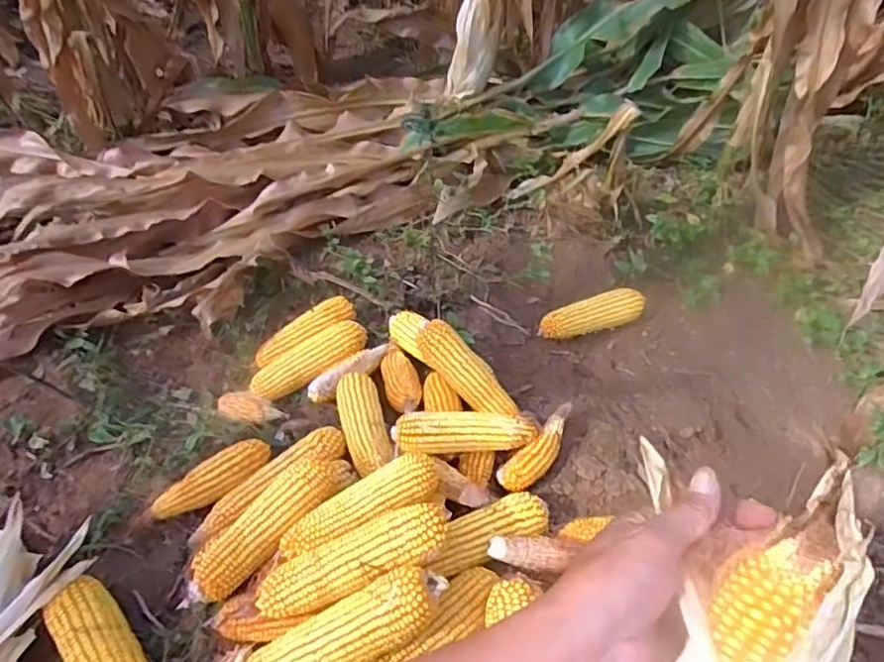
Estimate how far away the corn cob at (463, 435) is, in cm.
80.9
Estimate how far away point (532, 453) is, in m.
0.819
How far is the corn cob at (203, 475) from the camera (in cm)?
79.8
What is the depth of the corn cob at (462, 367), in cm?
88.9
